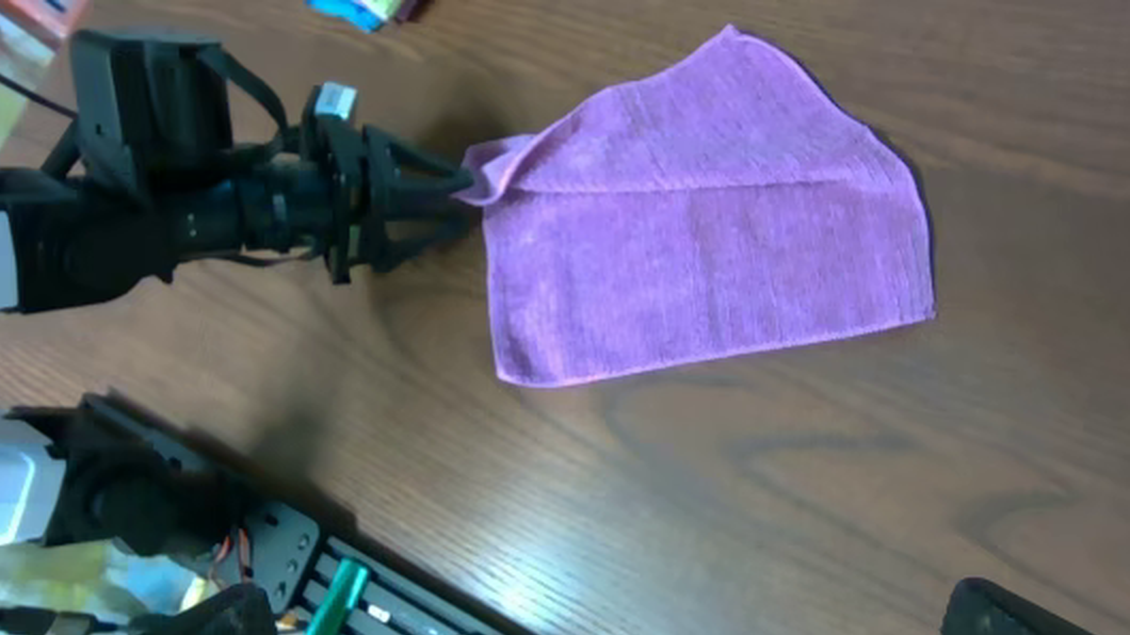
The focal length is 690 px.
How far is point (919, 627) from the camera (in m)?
0.383
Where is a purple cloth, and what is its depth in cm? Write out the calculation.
Pixel: (706, 222)
Opposite edges: (490, 242), (899, 160)
Apparent span = sqrt((899 - 490)^2 + (242 - 160)^2) = 417 px
Real span: about 29.5 cm
Distance from the camera = focal length * real span / apparent span = 690 * 29.5 / 417 = 48.8 cm
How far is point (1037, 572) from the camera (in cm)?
37.3
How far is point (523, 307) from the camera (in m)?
0.510
